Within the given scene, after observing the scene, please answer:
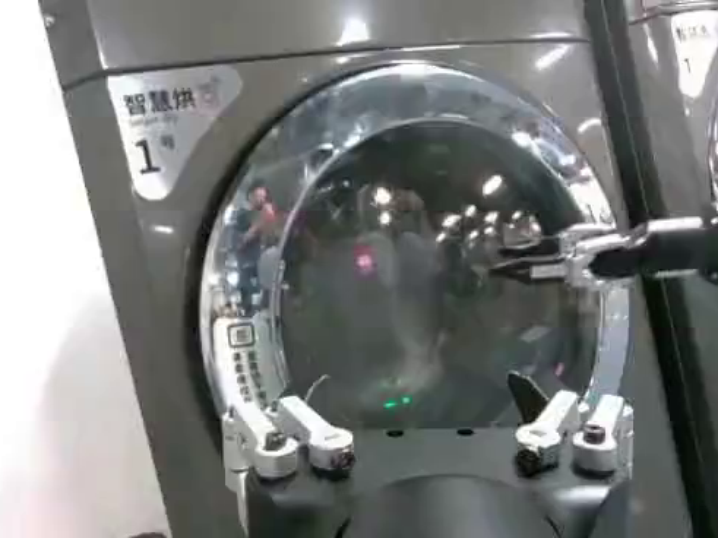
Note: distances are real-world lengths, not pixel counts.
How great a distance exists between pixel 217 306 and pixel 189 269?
55 mm

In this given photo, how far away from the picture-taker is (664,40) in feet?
2.25

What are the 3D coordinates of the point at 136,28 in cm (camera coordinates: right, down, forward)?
(-21.5, -23.4, 49.1)

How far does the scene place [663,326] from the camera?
708 millimetres

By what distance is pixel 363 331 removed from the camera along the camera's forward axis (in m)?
0.56

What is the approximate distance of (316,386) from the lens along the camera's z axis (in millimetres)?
534

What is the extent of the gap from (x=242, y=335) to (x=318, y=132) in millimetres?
220

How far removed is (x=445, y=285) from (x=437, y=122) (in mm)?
194

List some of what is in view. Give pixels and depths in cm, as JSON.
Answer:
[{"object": "dryer door", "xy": [401, 278], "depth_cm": 56.8}]

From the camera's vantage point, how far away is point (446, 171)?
1.904 ft

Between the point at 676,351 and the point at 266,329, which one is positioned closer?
the point at 266,329

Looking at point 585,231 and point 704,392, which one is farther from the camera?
point 704,392

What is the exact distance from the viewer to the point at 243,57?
1.686ft

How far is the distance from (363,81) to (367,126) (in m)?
0.05

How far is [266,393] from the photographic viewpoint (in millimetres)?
471

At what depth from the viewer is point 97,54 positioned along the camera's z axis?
486 millimetres

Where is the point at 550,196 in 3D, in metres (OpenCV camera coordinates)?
(0.249, -0.094, 0.608)
